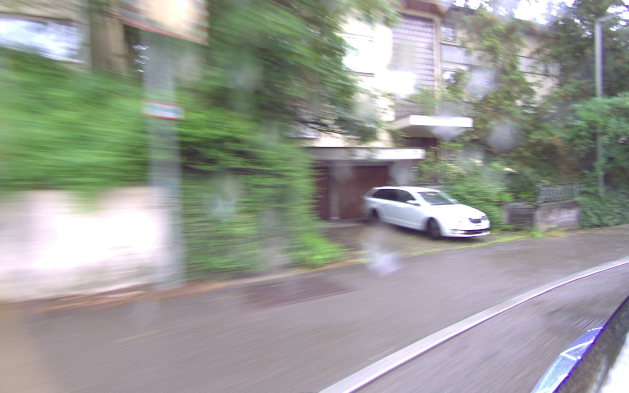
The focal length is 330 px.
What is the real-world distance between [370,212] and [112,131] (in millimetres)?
9500

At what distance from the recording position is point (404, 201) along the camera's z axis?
10765 mm

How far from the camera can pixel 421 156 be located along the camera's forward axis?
43.1ft

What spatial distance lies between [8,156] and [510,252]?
31.2 feet

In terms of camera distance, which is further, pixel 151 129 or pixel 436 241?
pixel 436 241

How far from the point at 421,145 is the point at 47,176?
11949 millimetres

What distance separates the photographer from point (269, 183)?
17.4 ft

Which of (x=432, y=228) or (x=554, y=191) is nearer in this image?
(x=432, y=228)

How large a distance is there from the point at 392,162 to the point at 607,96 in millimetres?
7912

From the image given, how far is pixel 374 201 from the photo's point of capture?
12.1 m

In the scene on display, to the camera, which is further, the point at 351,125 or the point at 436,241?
the point at 436,241

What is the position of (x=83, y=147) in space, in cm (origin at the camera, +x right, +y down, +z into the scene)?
(-342, -66, 490)

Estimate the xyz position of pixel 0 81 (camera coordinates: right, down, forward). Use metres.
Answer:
(-5.21, -1.81, 5.47)

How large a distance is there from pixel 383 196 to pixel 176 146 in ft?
27.8

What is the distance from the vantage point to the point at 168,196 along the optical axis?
4793 millimetres

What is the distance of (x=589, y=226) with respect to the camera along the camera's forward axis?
12.1 metres

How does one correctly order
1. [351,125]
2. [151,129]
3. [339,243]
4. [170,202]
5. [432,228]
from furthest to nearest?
[432,228] → [339,243] → [351,125] → [170,202] → [151,129]

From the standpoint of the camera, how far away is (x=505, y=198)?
12780 mm

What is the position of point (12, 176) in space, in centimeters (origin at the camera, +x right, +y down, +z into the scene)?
(-353, -19, 386)

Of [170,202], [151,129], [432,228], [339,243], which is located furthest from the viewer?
[432,228]

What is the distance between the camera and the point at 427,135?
15685 millimetres

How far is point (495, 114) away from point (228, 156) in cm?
1401

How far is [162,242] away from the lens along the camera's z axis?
4.54m
